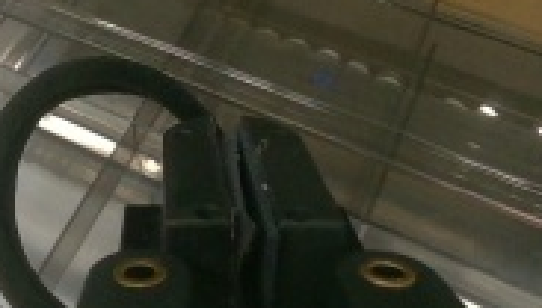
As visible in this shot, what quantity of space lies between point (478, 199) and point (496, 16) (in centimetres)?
12.9

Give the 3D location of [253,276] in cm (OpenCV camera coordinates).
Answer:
(-0.3, 1.6, 8.5)

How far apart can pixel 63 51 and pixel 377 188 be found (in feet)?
0.322

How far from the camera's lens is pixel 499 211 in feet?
0.578

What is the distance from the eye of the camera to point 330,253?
8.2 centimetres

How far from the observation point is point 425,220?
0.181 metres

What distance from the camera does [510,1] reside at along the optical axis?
0.269 m

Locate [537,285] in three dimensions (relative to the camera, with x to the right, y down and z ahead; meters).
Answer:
(0.066, 0.033, 0.178)

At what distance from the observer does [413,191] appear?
0.179 metres

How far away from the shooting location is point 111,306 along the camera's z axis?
0.216 ft

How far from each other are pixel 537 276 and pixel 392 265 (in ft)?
0.380

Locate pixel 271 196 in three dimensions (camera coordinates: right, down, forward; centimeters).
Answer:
(0.0, 0.6, 8.7)

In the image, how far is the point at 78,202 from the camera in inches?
10.32

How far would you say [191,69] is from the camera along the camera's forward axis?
17.9 cm

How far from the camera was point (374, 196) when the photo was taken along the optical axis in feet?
0.595
